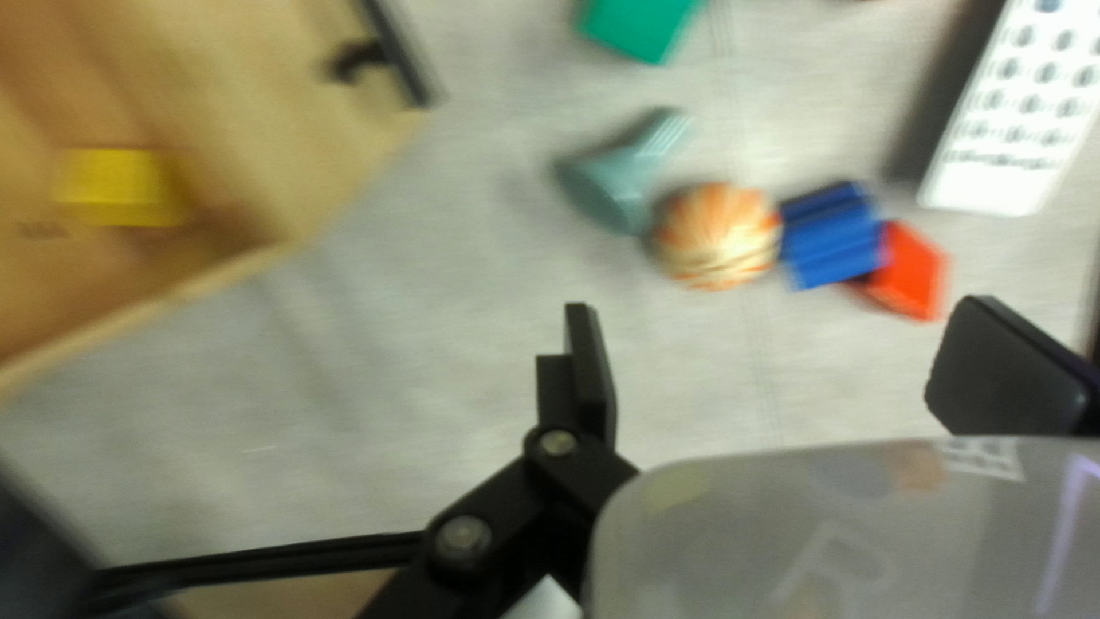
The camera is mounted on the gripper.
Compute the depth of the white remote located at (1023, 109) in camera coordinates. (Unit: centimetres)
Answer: 25.1
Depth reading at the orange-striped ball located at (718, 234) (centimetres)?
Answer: 28.3
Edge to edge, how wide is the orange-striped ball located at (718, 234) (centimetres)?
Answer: 6.1
